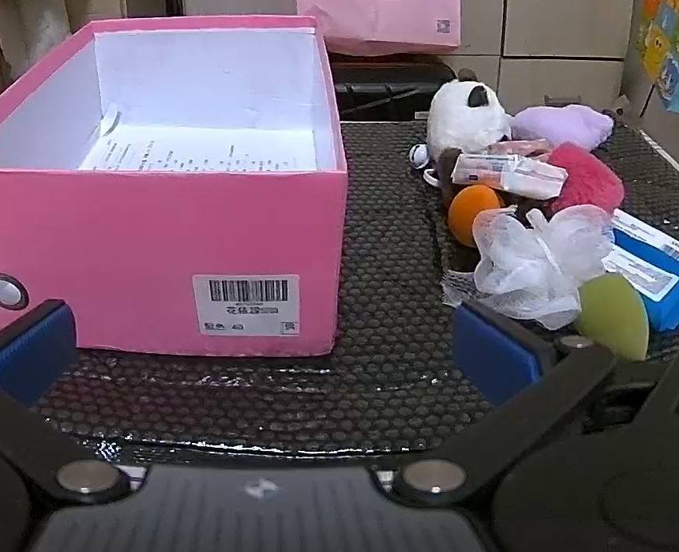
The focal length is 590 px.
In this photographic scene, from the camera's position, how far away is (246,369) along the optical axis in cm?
30.2

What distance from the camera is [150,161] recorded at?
18.45 inches

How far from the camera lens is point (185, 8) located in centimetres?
111.4

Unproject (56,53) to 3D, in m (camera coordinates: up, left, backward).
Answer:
(0.162, 0.210, -0.379)

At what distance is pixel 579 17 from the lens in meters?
1.19

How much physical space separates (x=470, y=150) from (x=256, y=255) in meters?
0.24

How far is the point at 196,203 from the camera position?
24.6cm

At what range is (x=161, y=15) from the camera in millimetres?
1350

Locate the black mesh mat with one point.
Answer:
[375,391]

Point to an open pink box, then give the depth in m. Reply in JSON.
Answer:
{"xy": [140, 234], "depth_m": 0.254}

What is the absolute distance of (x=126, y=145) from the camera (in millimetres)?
491

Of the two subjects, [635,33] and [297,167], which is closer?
[297,167]

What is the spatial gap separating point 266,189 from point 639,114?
4.296ft

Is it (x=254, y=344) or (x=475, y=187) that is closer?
(x=254, y=344)

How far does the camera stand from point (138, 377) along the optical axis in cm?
28.9

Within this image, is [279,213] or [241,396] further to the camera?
[241,396]

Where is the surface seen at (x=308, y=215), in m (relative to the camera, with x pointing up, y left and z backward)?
(0.026, 0.013, -0.255)

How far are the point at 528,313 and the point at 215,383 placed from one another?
0.563 ft

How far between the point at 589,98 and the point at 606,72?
0.262 ft
